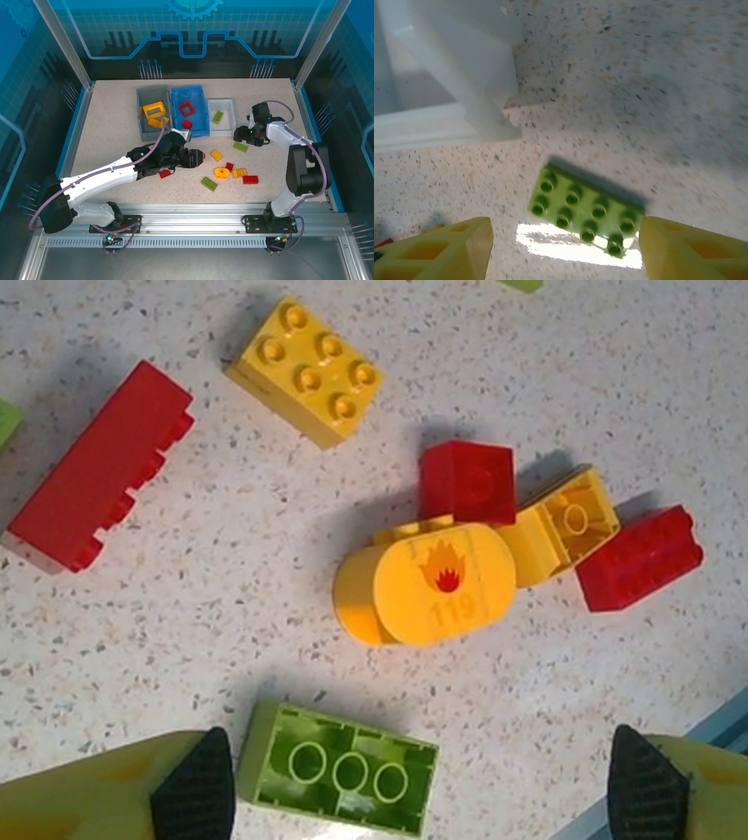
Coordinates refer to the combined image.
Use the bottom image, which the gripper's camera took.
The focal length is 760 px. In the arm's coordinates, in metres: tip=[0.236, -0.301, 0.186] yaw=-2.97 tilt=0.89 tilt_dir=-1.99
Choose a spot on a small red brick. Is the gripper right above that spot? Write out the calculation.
Small red brick: pixel (466, 480)
Going straight down, the gripper lands at: (110, 707)
Error right in the picture: about 0.119 m
Error up in the picture: about 0.085 m
Picture right, in the arm's axes = (cos(yaw), sin(yaw)) = (cos(-2.97), sin(-2.97)) = (-0.985, -0.171)
Picture up, in the arm's axes = (-sin(yaw), cos(yaw)) = (0.171, -0.985)
Move = error right * picture right + error up * picture up = 0.119 * (-0.985, -0.171) + 0.085 * (0.171, -0.985) = (-0.103, -0.104) m
New position = tip + move = (0.236, -0.301) + (-0.103, -0.104) = (0.133, -0.405) m
Length of the move = sqrt((-0.103)^2 + (-0.104)^2) = 0.146 m
Lined up (within 0.02 m)? 0.146 >= 0.02, so no
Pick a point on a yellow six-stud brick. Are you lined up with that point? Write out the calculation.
Yellow six-stud brick: pixel (303, 370)
Going straight down, the gripper lands at: (110, 707)
Error right in the picture: about 0.048 m
Error up in the picture: about 0.114 m
Picture right, in the arm's axes = (cos(yaw), sin(yaw)) = (cos(-2.97), sin(-2.97)) = (-0.985, -0.171)
Picture up, in the arm's axes = (-sin(yaw), cos(yaw)) = (0.171, -0.985)
Move = error right * picture right + error up * picture up = 0.048 * (-0.985, -0.171) + 0.114 * (0.171, -0.985) = (-0.028, -0.120) m
New position = tip + move = (0.236, -0.301) + (-0.028, -0.120) = (0.208, -0.421) m
Length of the move = sqrt((-0.028)^2 + (-0.120)^2) = 0.123 m
Lined up (within 0.02 m)? 0.123 >= 0.02, so no
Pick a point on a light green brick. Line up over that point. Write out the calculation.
Light green brick: pixel (340, 768)
Going straight down, the gripper lands at: (110, 707)
Error right in the picture: about 0.074 m
Error up in the picture: about -0.020 m
Picture right, in the arm's axes = (cos(yaw), sin(yaw)) = (cos(-2.97), sin(-2.97)) = (-0.985, -0.171)
Picture up, in the arm's axes = (-sin(yaw), cos(yaw)) = (0.171, -0.985)
Move = error right * picture right + error up * picture up = 0.074 * (-0.985, -0.171) + (-0.020) * (0.171, -0.985) = (-0.076, 0.007) m
New position = tip + move = (0.236, -0.301) + (-0.076, 0.007) = (0.160, -0.294) m
Length of the move = sqrt((-0.076)^2 + 0.007^2) = 0.076 m
Already lined up (within 0.02 m)? 0.076 >= 0.02, so no
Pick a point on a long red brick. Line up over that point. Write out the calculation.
Long red brick: pixel (101, 463)
Going straight down, the gripper lands at: (110, 707)
Error right in the picture: about -0.016 m
Error up in the picture: about 0.069 m
Picture right, in the arm's axes = (cos(yaw), sin(yaw)) = (cos(-2.97), sin(-2.97)) = (-0.985, -0.171)
Picture up, in the arm's axes = (-sin(yaw), cos(yaw)) = (0.171, -0.985)
Move = error right * picture right + error up * picture up = -0.016 * (-0.985, -0.171) + 0.069 * (0.171, -0.985) = (0.028, -0.065) m
New position = tip + move = (0.236, -0.301) + (0.028, -0.065) = (0.264, -0.366) m
Length of the move = sqrt(0.028^2 + (-0.065)^2) = 0.071 m
Already lined up (within 0.02 m)? 0.071 >= 0.02, so no
